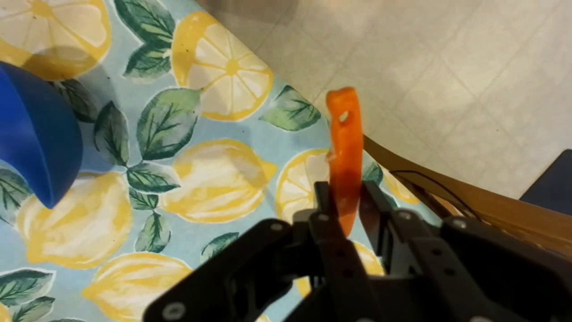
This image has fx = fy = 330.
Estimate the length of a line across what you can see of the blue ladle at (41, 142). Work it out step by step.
Real size ≈ 7.6 cm
Edges: (41, 79), (41, 201)
Apparent size = 201 − 79 = 122 px
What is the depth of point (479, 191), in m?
0.523
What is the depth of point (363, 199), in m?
0.169
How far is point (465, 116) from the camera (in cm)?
114.3
